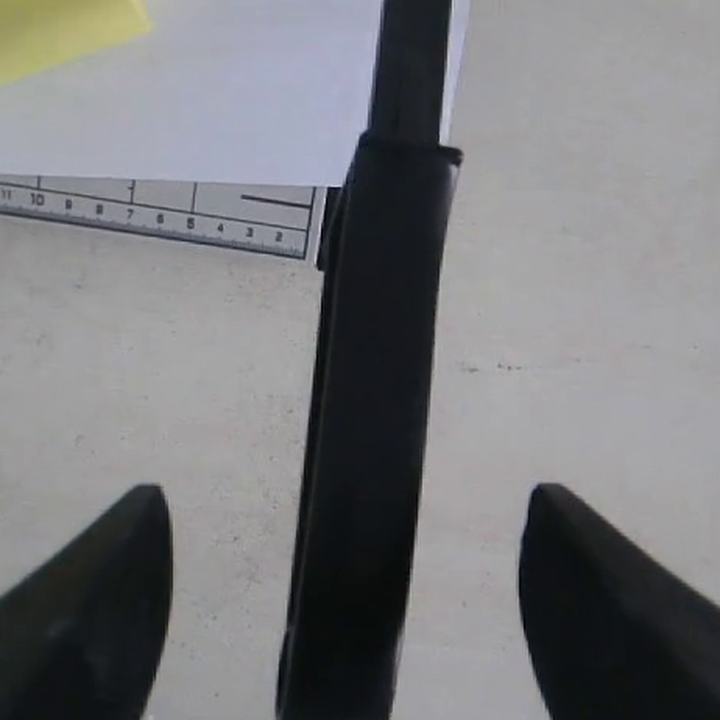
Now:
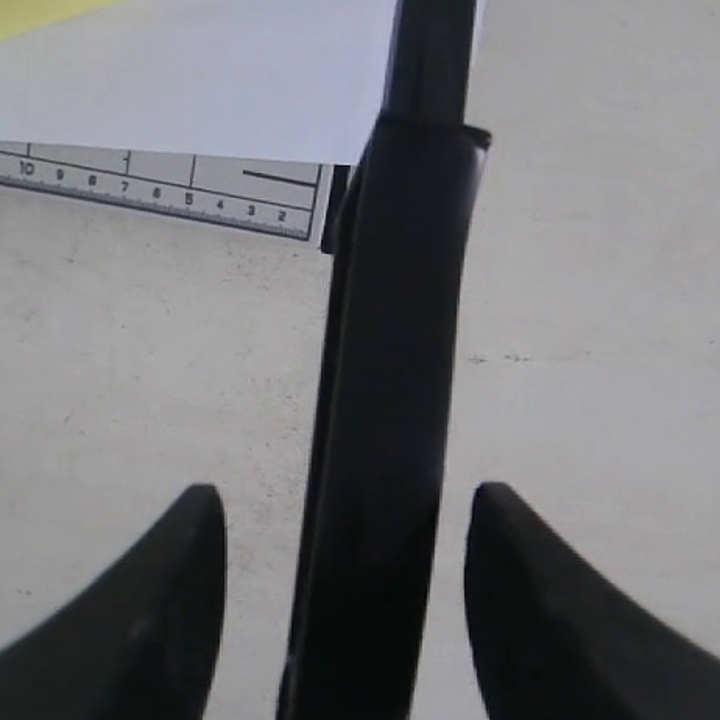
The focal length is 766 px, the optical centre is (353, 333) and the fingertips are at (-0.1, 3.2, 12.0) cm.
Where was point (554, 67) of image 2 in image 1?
[533, 91]
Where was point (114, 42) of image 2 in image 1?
[117, 79]
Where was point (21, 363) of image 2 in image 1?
[33, 387]
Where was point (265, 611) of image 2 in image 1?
[272, 620]
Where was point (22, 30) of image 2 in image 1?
[30, 70]
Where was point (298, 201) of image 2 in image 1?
[294, 222]
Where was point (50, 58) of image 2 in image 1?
[57, 96]
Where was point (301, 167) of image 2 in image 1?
[296, 190]
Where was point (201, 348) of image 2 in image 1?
[206, 366]
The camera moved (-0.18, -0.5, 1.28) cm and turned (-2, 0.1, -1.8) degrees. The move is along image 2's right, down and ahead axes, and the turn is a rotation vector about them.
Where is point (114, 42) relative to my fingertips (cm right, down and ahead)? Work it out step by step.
Same point in image 1: (117, 79)
Lens distortion: small
Corrected for the turn = (117, 79) rotated by (2, -0.1, 1.8) degrees = (121, 41)
Disparity in x = 121 - 114 = 7 px, too small to triangulate
Depth by eye ≈ 23.9 cm
Right of the camera = (x - centre x) * depth / focal length = (114 - 353) * 23.9 / 766 = -7.5 cm
Down from the camera = (y - centre y) * depth / focal length = (42 - 333) * 23.9 / 766 = -9.1 cm
Offset = (right, down, depth) - fingertips = (-7.5, -9.1, 23.9) - (-0.1, 3.2, 12.0) = (-7.4, -12.3, 11.9) cm
Is that point where the fingertips would close? no
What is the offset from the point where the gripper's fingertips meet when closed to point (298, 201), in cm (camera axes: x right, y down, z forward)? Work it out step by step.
Same point in image 1: (294, 222)
Lens distortion: small
Corrected for the turn = (294, 222) rotated by (2, -0.1, 1.8) degrees = (296, 193)
Disparity in y = 193 - 201 = -8 px, too small to triangulate
Depth by eye ≈ 25.1 cm
Right of the camera = (x - centre x) * depth / focal length = (298 - 353) * 25.1 / 766 = -1.8 cm
Down from the camera = (y - centre y) * depth / focal length = (201 - 333) * 25.1 / 766 = -4.3 cm
Offset = (right, down, depth) - fingertips = (-1.8, -4.3, 25.1) - (-0.1, 3.2, 12.0) = (-1.7, -7.5, 13.1) cm
Is that point where the fingertips would close? no
